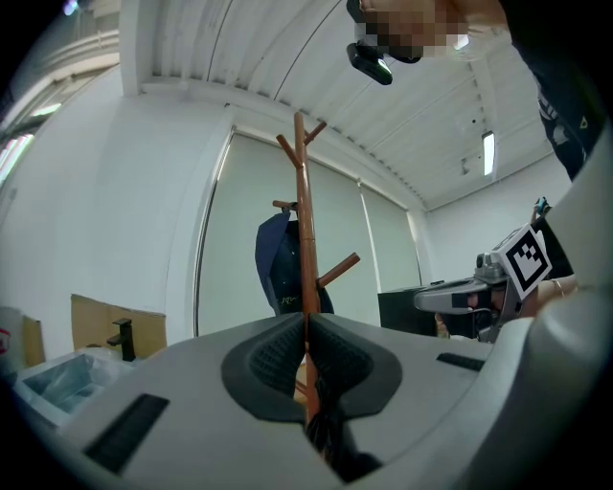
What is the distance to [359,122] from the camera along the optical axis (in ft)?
4.999

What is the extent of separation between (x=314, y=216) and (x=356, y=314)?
42.54 inches

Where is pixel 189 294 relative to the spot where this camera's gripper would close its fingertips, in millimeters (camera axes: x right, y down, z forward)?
(-670, 231, 549)

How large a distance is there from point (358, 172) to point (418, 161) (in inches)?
52.34

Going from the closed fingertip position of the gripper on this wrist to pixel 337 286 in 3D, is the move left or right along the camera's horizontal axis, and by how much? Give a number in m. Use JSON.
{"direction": "right", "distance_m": 0.282}

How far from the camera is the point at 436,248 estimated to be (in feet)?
9.785

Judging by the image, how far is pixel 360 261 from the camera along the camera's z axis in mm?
1581

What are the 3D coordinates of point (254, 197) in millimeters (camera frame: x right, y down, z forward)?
(-446, -395, 1160)

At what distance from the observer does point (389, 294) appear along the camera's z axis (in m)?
0.940

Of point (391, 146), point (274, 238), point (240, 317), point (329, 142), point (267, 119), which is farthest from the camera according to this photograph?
point (391, 146)

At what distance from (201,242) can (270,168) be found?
3.095 ft

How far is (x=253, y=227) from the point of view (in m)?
1.091

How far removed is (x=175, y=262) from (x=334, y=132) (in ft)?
7.129

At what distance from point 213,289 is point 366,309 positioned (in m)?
1.463

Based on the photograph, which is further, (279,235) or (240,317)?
(240,317)

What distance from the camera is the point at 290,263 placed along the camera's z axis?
0.288 metres

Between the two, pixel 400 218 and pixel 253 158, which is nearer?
pixel 253 158

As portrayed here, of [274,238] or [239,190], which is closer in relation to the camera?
[274,238]

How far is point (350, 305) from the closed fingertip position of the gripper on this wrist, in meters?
1.403

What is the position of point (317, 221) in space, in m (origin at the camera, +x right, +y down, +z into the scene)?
(0.106, -0.222, 1.417)

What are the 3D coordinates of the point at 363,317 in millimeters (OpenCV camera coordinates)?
(602, 782, 1384)

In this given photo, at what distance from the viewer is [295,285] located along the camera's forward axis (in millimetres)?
287

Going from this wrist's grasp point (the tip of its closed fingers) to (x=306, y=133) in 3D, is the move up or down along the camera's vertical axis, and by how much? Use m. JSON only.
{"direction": "up", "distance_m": 0.403}

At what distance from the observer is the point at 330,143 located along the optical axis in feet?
5.304

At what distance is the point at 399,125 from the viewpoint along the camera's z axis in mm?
1494

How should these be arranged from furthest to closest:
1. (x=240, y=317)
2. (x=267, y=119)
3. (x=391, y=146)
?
(x=391, y=146) → (x=267, y=119) → (x=240, y=317)

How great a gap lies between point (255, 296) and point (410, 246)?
2987mm
